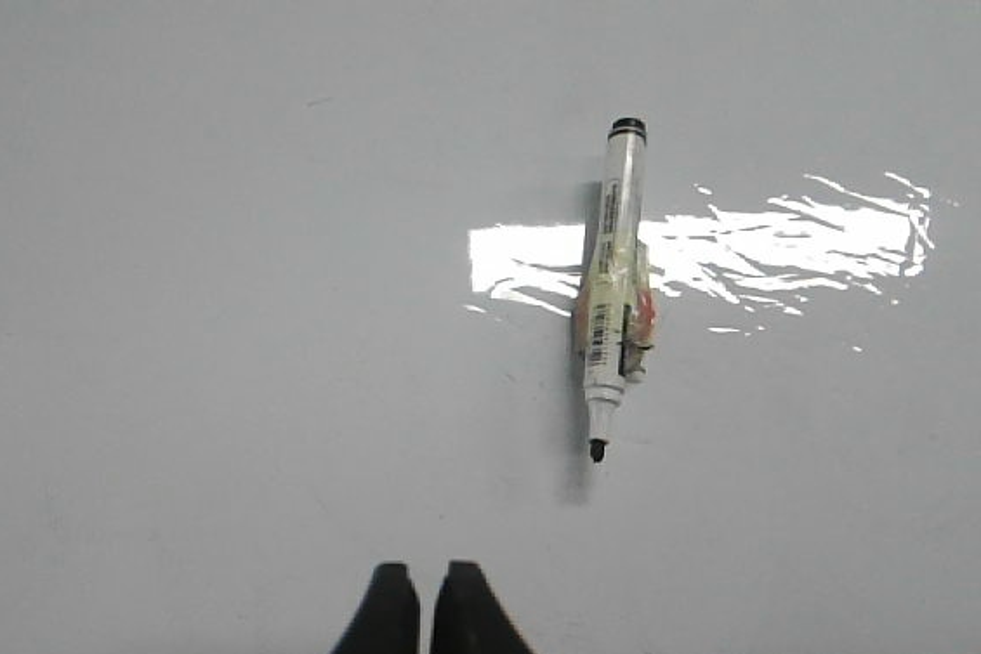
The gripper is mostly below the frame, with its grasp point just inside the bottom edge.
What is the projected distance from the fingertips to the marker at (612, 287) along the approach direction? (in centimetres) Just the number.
20.2
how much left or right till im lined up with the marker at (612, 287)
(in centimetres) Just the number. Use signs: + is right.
7.0
